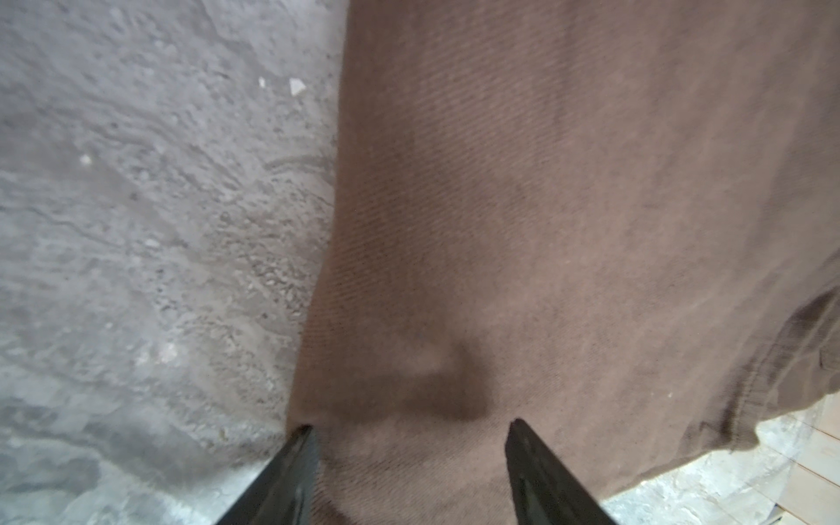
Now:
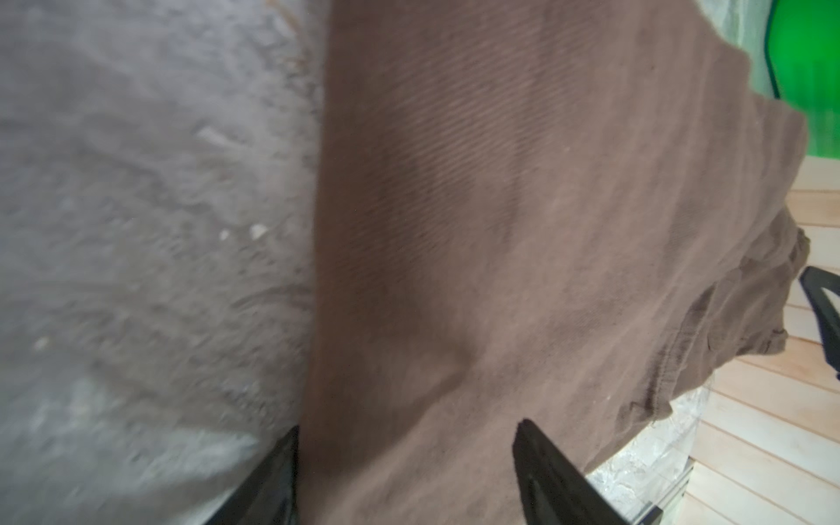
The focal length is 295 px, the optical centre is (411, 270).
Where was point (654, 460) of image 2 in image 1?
[730, 492]
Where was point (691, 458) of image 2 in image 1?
[779, 506]
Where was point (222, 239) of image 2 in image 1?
[260, 86]
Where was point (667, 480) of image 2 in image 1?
[746, 523]
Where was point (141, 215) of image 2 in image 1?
[182, 41]
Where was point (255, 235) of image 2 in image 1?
[293, 90]
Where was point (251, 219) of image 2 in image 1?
[289, 71]
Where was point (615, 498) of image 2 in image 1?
[675, 521]
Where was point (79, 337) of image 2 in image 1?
[119, 162]
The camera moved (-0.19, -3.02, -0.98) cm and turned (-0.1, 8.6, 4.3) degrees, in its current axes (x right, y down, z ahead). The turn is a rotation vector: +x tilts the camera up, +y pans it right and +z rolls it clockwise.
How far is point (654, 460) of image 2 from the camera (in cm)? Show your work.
In image 1: (730, 492)
Lens distortion: small, but non-square pixels can throw off triangulation
Depth: about 39.8 cm
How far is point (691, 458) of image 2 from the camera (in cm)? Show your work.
In image 1: (779, 506)
Lens distortion: small, but non-square pixels can throw off triangulation
Depth: about 61.8 cm
